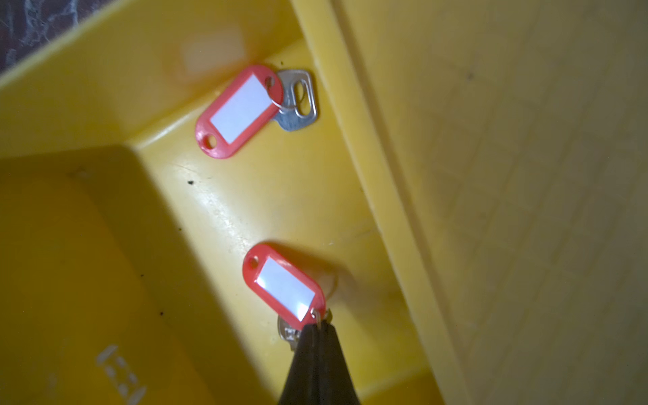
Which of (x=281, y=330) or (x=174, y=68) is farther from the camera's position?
(x=281, y=330)

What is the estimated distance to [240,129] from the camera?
0.109 m

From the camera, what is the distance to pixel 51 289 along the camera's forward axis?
0.297 ft

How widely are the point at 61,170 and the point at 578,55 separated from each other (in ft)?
0.616

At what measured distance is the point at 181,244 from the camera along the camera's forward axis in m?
0.123

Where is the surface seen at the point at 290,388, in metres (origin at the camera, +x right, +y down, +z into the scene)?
(-0.007, 0.048, 0.063)

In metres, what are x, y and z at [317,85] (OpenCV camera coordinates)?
(0.000, -0.052, 0.107)

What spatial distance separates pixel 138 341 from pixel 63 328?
31 millimetres

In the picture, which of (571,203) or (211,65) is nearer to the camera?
(571,203)

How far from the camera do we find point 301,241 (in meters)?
0.120

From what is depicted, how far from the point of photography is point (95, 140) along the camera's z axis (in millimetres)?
98

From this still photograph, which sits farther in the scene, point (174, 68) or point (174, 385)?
point (174, 385)

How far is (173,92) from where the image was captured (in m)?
0.095

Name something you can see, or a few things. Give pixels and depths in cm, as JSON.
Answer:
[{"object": "key tags", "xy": [242, 112], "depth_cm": 10.7}]

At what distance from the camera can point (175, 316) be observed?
0.428 ft

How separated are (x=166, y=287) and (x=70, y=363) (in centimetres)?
4.4

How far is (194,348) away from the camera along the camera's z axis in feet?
0.438

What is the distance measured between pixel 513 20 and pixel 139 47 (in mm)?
94
